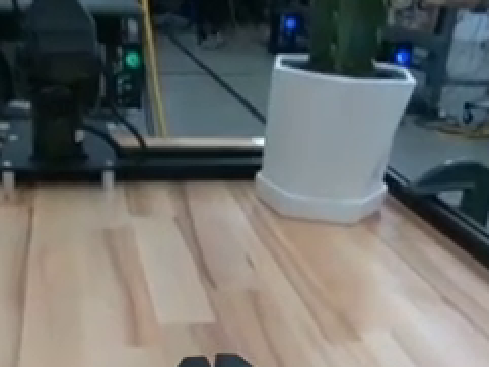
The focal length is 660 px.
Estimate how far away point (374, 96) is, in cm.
58.2
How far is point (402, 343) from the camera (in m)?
0.448
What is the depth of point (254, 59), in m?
6.273
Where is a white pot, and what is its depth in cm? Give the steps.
Location: (331, 112)
Edges: (323, 219), (343, 79)
Size in pixels = √((343 − 323)² + (219 − 79)²) = 141 px
Actual size ≈ 13.3 cm
Distance = focal length × actual size / size in pixels = 660 × 13.3 / 141 = 62.3 cm
